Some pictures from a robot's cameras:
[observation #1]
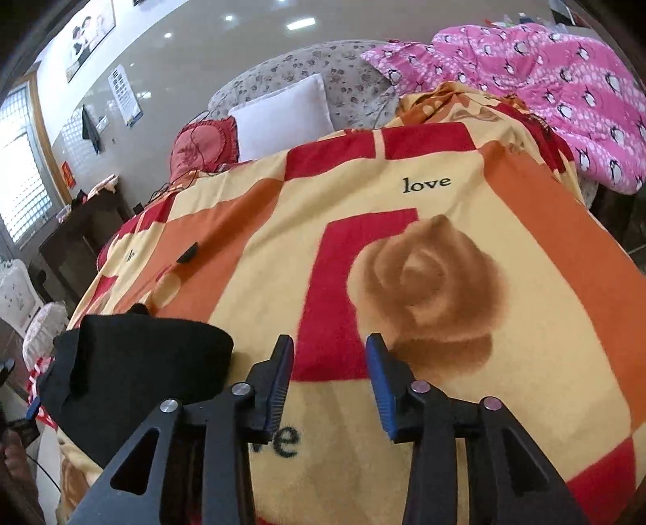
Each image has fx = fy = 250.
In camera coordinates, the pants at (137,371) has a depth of 11.0cm.
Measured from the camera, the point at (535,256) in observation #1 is 12.8cm away.
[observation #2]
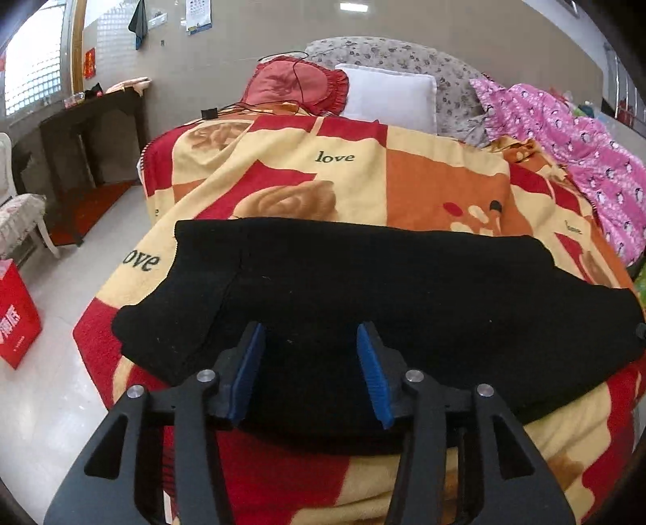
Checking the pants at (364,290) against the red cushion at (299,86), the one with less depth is the pants.
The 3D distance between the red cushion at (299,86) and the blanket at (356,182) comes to 73.3cm.
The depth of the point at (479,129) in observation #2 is 75.8cm.
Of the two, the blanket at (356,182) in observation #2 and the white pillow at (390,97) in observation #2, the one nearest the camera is the blanket.
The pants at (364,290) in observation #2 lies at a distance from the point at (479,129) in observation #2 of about 110.5cm.
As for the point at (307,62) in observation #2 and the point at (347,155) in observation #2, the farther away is the point at (307,62) in observation #2.
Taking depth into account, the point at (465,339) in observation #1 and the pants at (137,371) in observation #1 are 18.8cm apart.
